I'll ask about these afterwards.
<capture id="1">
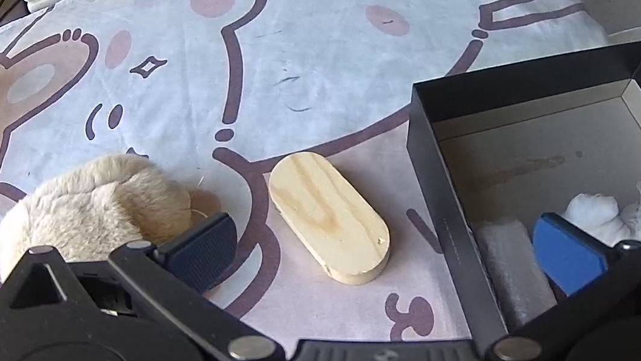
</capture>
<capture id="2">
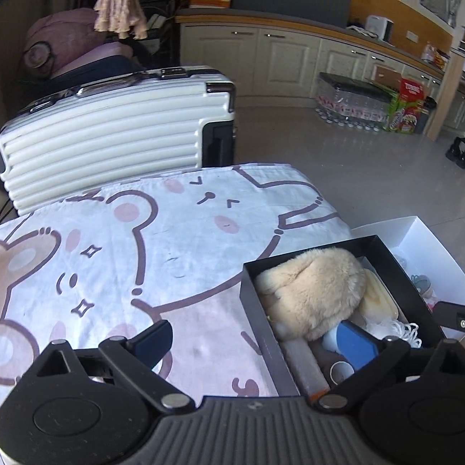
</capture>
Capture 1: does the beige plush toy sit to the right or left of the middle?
left
